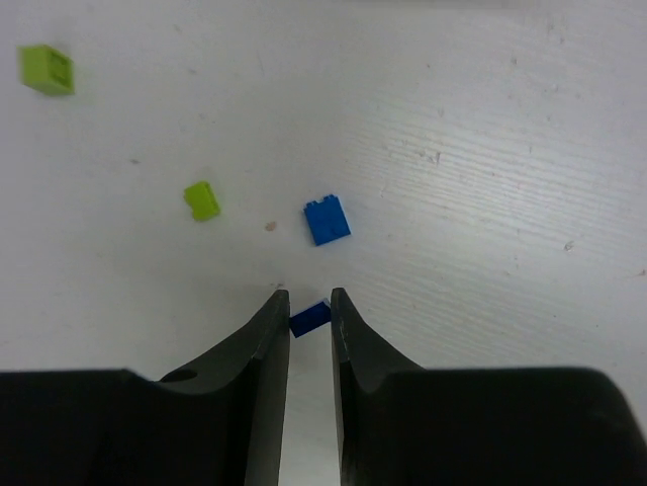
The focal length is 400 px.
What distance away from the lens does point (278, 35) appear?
177mm

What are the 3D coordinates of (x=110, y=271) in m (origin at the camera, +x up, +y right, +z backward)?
(-0.012, -0.101, -0.187)

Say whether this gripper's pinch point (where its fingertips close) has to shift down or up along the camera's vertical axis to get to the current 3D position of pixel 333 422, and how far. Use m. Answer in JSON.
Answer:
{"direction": "down", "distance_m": 0.062}

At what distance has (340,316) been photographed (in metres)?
0.11

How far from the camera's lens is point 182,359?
186 mm

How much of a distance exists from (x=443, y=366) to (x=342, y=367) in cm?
11.3

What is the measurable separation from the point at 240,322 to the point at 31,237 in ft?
0.36

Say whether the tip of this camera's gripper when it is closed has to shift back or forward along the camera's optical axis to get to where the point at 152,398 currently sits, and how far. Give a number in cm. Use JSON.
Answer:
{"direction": "back", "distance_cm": 11.2}

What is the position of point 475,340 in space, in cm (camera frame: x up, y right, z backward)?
(-4.2, 6.6, -17.5)

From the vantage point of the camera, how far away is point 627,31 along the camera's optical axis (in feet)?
0.54

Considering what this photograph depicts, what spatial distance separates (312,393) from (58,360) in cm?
12.4

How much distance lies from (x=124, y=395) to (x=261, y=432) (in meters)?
0.05

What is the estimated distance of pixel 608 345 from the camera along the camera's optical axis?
0.17 meters

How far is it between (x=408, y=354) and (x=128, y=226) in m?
0.14

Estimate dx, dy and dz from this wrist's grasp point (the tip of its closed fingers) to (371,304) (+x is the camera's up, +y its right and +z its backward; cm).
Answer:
(-0.7, 2.6, -2.9)

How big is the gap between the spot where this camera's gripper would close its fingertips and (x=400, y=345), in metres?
0.06

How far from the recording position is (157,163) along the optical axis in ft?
0.60

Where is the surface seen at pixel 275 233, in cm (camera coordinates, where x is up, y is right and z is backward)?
(0.6, -2.3, -18.0)

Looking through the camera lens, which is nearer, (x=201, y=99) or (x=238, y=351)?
(x=238, y=351)

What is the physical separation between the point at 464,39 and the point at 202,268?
15.3cm

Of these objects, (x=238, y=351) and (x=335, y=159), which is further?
(x=335, y=159)

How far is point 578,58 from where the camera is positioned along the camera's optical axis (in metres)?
0.17

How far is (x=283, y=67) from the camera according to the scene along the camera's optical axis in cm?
17.7

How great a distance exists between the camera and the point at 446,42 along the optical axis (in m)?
0.17

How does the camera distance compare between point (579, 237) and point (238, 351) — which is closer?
point (238, 351)
